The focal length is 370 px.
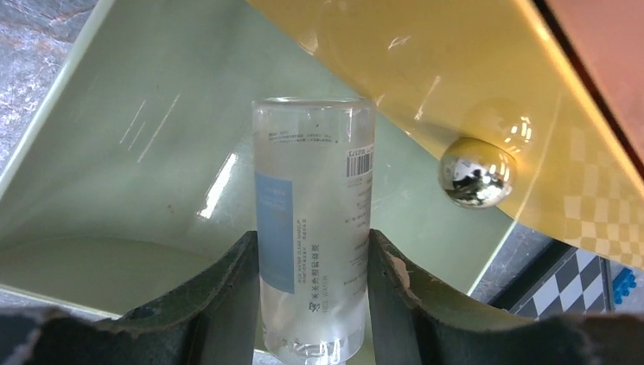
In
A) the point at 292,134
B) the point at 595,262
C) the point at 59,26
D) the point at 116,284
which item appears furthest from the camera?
the point at 595,262

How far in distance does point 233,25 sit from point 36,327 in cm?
19.5

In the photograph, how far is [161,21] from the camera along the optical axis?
18.5 cm

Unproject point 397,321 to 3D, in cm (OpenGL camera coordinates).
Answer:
(1.8, -3.3, -8.8)

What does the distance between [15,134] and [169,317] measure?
15.9 cm

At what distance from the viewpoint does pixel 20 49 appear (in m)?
0.163

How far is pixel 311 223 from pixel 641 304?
0.706 meters

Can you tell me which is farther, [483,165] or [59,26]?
[59,26]

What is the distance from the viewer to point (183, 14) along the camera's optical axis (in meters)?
0.189

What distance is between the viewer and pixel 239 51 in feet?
0.674

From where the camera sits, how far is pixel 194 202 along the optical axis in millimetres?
216

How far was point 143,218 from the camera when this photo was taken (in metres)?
0.205

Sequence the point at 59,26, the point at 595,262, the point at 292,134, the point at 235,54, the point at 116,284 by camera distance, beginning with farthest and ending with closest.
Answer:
1. the point at 595,262
2. the point at 235,54
3. the point at 59,26
4. the point at 116,284
5. the point at 292,134

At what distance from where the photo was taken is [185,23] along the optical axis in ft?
0.623

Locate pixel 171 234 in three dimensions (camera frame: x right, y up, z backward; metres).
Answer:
(-0.087, -0.030, -0.215)

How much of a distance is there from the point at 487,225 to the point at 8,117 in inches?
9.81

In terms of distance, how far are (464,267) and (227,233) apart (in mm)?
143

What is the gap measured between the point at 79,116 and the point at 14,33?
1.60 inches

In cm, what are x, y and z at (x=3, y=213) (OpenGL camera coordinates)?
(-9.2, -0.9, -10.6)

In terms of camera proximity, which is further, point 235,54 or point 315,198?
point 235,54

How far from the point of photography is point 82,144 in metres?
0.183

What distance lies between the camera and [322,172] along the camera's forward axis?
0.372ft
